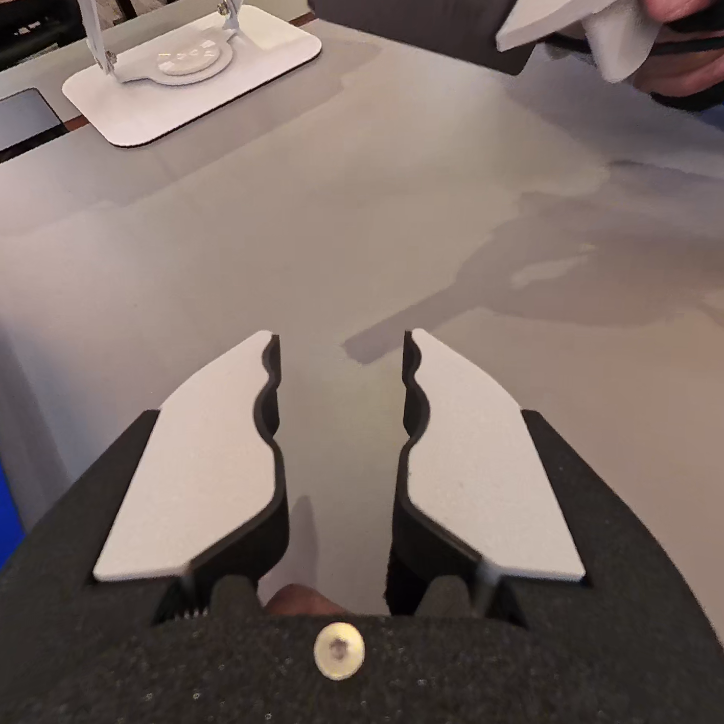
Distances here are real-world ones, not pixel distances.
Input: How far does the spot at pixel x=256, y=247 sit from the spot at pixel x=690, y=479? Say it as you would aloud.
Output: Twenty-seven centimetres.
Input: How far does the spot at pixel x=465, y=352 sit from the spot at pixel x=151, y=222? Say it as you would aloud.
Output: Twenty-four centimetres.
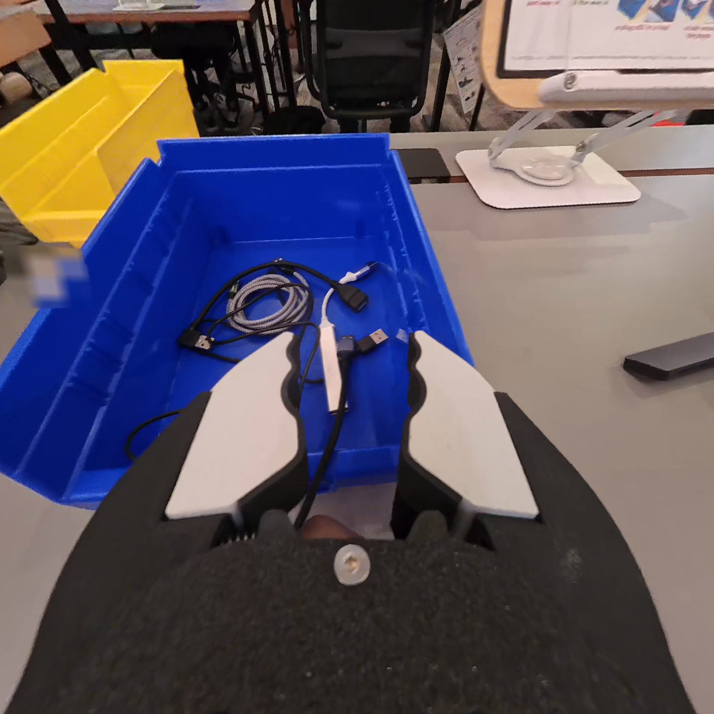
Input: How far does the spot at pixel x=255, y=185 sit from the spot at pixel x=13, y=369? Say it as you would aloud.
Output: Twenty-five centimetres.
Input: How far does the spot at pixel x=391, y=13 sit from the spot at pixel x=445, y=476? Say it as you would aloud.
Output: One hundred seventy-eight centimetres.
